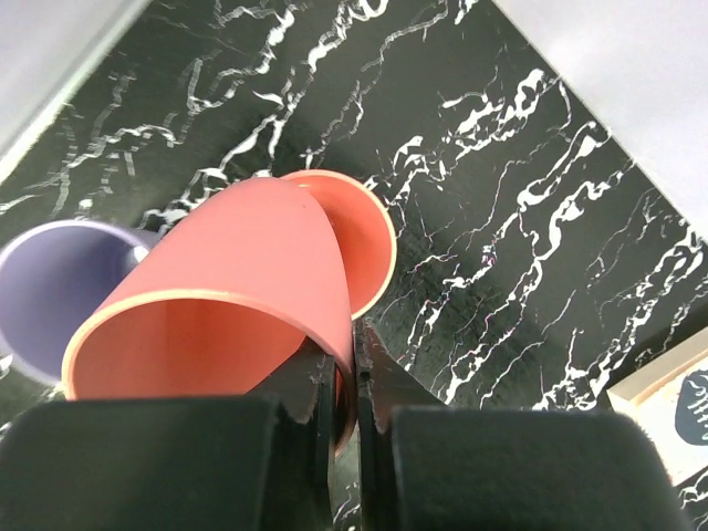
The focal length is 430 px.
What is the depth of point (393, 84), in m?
0.355
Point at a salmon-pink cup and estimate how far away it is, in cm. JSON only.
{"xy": [360, 220], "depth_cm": 25.4}
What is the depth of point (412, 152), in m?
0.366
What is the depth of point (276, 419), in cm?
3.3
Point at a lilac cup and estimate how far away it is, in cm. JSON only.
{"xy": [60, 268], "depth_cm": 24.3}
